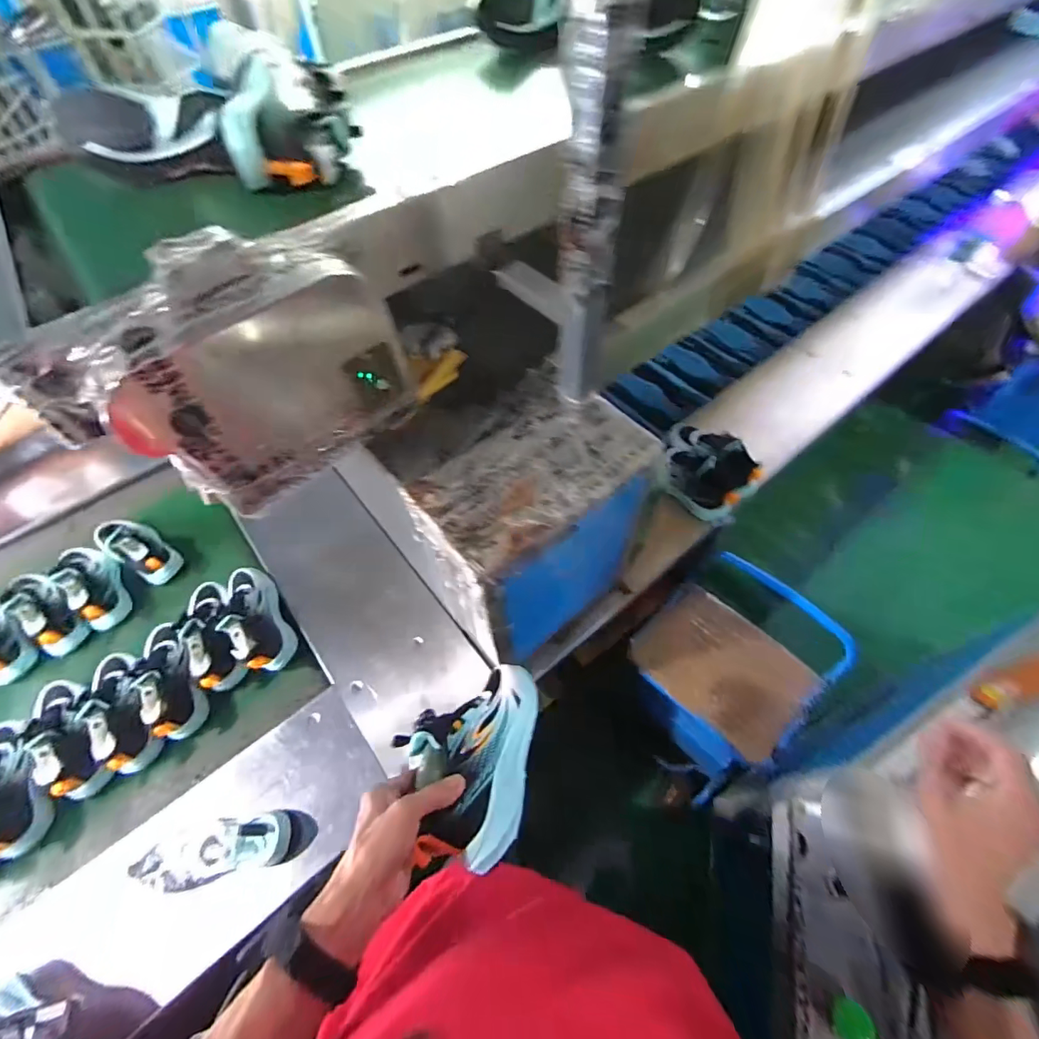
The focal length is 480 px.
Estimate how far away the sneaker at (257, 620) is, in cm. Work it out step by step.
Edges: (234, 571), (278, 672)
Physical size parallel to the image plane ≈ 21.1 cm
Size in pixels = √((278 - 234)² + (672 - 571)²) = 110 px
Depth = focal length · physical size / size in pixels = 480 · 21.1 / 110 = 92.1 cm
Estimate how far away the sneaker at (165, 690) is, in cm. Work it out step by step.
Edges: (151, 634), (195, 734)
Physical size parallel to the image plane ≈ 20.0 cm
Size in pixels = √((195 - 151)² + (734 - 634)²) = 109 px
Depth = focal length · physical size / size in pixels = 480 · 20.0 / 109 = 88.1 cm
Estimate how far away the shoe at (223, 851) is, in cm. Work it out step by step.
Edges: (128, 876), (316, 822)
Physical size parallel to the image plane ≈ 29.5 cm
Size in pixels = √((316 - 128)² + (876 - 822)²) = 196 px
Depth = focal length · physical size / size in pixels = 480 · 29.5 / 196 = 72.2 cm
